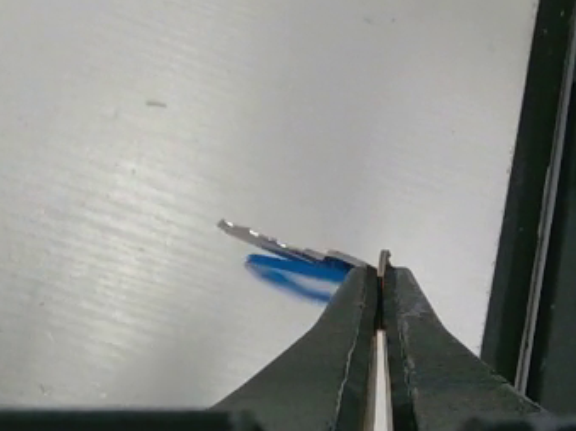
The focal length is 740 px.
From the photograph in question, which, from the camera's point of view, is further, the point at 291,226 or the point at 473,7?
the point at 473,7

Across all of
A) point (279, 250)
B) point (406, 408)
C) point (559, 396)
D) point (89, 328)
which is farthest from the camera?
point (559, 396)

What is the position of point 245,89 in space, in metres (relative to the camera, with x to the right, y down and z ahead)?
(-0.017, -0.054, 0.319)

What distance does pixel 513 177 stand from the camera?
0.357 metres

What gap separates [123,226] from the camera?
11.56 inches

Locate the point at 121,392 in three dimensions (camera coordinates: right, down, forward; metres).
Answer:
(-0.060, 0.065, 0.282)

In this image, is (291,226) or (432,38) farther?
(432,38)

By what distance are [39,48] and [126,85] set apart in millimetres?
34

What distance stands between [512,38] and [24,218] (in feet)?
0.804

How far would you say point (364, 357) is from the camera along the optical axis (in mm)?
100

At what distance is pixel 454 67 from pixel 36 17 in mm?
187

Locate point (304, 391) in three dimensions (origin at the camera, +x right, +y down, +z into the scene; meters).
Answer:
(0.002, 0.020, 0.085)

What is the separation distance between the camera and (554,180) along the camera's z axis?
367mm

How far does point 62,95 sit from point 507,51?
21.3cm

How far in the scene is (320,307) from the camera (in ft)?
1.019

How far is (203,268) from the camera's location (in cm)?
29.9

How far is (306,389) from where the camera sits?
0.085 m

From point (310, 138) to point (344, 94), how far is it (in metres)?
0.028

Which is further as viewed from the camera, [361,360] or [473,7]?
[473,7]

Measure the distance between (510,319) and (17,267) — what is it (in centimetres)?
21.4

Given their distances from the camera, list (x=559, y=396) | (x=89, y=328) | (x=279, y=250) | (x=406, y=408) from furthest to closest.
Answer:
(x=559, y=396) > (x=279, y=250) > (x=89, y=328) > (x=406, y=408)

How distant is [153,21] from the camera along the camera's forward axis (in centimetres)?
31.2

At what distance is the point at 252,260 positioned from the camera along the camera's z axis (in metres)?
0.306
